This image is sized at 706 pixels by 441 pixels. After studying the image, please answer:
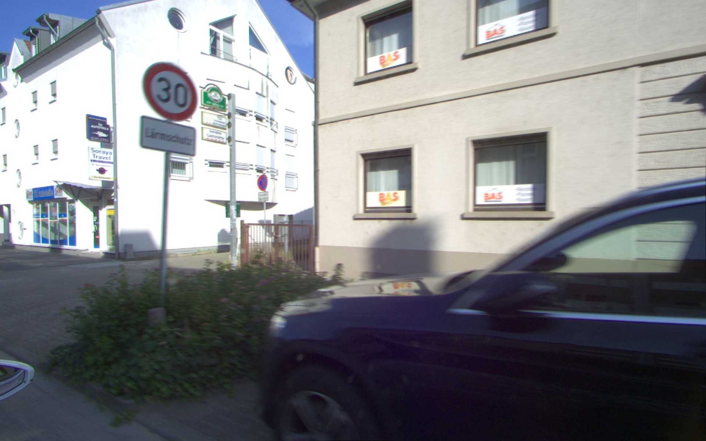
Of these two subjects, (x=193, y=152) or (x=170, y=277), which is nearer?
(x=193, y=152)

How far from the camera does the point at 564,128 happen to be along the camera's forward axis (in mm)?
6403

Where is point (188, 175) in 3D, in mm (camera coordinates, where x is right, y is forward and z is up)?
(-7747, 16988, 2337)

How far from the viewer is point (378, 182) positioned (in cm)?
905

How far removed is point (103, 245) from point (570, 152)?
56.5 feet

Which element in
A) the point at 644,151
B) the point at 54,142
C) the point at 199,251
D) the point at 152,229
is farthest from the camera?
the point at 54,142

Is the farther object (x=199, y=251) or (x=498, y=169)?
(x=199, y=251)

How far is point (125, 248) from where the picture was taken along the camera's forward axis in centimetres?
1461

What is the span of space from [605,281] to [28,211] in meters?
26.4

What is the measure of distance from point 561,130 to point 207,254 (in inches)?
581

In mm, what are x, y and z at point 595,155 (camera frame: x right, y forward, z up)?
(4126, 6151, 1172)

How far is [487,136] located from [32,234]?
2403 centimetres

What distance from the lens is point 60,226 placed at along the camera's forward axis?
20.6m

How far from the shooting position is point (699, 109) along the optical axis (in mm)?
5452

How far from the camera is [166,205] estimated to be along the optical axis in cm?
1606

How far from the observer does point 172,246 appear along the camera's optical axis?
1631 cm

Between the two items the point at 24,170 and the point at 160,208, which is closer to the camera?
the point at 160,208

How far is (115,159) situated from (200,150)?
41.8 ft

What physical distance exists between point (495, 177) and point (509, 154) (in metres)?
0.50

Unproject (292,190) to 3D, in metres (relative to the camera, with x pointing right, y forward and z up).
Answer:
(-3.88, 22.89, 2.21)

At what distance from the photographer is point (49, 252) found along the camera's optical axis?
16479 millimetres

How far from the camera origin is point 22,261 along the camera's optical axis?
13583mm

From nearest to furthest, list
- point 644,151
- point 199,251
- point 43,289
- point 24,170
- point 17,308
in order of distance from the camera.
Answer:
point 644,151 < point 17,308 < point 43,289 < point 199,251 < point 24,170
